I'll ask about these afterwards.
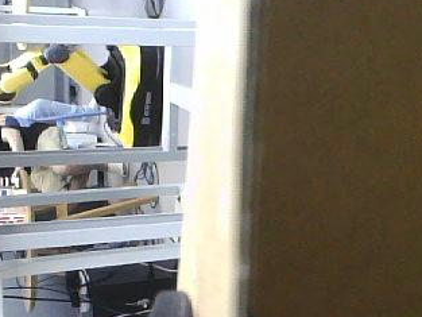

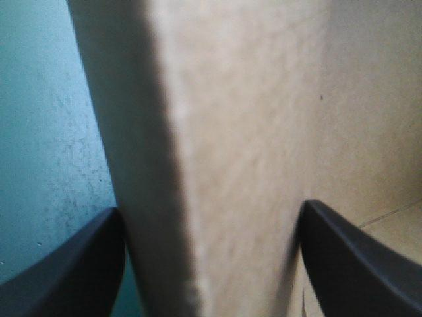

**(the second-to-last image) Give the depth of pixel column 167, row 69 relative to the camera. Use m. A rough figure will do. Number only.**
2.6

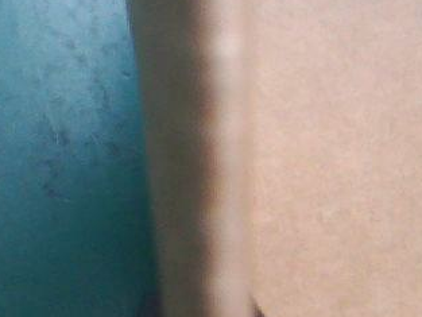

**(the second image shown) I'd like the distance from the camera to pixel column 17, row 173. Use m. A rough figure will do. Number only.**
0.3

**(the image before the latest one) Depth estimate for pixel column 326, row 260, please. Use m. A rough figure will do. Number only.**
0.1

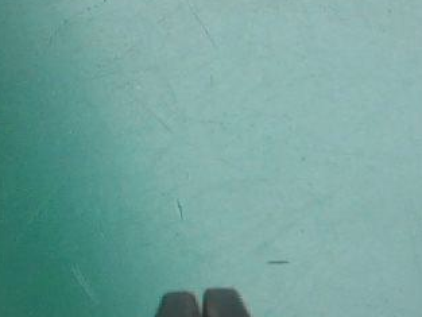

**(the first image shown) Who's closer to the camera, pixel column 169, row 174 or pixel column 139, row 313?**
pixel column 139, row 313

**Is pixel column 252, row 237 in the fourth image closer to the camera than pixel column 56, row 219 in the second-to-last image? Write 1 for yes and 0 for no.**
0

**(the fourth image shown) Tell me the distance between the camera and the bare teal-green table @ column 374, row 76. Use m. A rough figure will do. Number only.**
0.3

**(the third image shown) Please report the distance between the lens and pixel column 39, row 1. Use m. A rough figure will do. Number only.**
0.2

